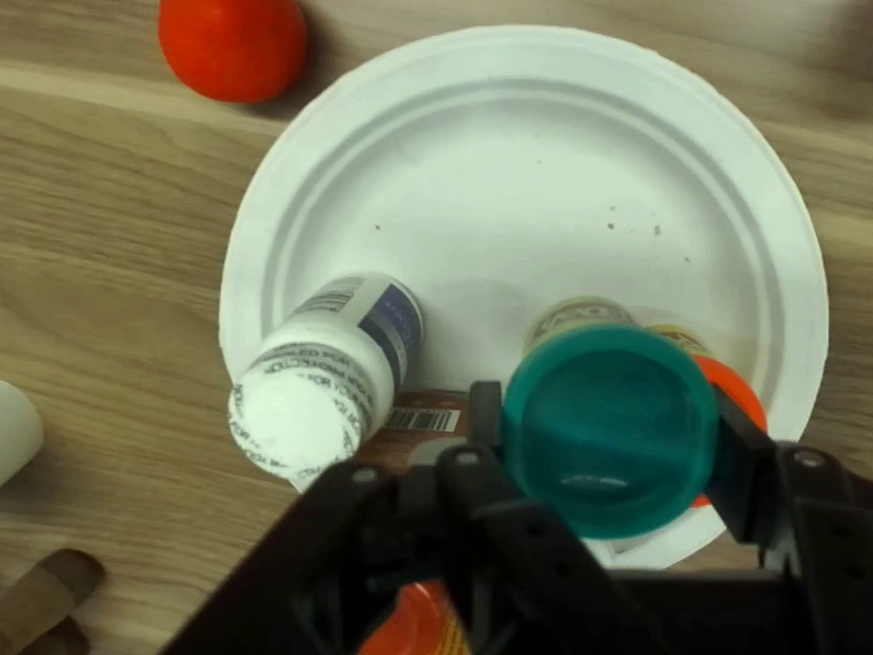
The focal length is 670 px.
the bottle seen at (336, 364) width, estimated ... 1.7 inches.
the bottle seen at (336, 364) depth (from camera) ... 7.5 inches.
